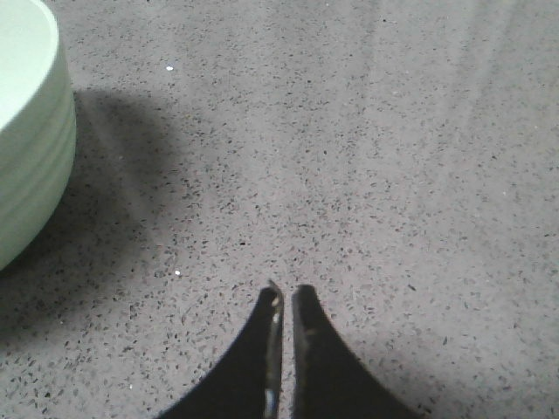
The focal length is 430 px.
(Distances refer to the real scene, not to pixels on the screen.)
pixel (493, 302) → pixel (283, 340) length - 15.2 cm
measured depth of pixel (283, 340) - 9.1 cm
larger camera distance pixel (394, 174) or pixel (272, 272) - Pixel (394, 174)
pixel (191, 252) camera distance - 22.8 cm
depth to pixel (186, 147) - 28.4 cm
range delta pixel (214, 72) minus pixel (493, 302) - 13.5 cm
